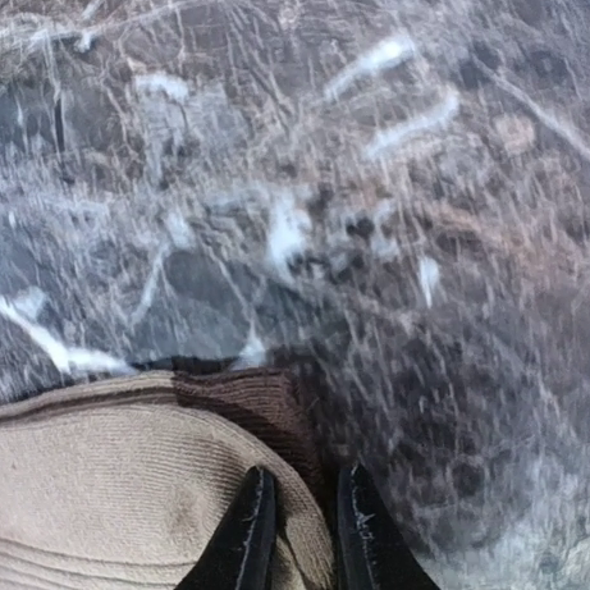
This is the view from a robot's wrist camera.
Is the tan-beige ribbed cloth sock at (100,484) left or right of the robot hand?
Left.
